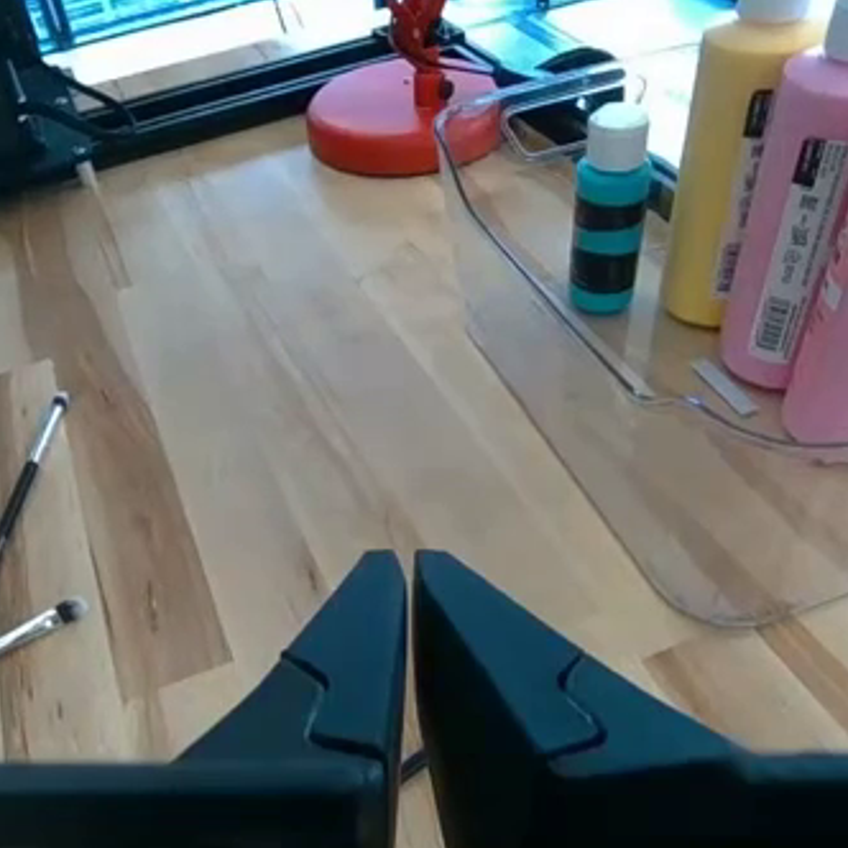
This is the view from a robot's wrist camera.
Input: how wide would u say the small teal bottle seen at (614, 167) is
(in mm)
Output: 31 millimeters.
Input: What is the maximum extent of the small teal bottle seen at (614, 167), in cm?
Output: 10.3 centimeters.
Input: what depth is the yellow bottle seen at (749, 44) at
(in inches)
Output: 12.6 inches.
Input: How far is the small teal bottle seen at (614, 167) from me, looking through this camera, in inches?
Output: 14.8 inches.
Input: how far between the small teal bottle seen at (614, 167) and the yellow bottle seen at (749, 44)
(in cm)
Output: 7.3 centimeters.
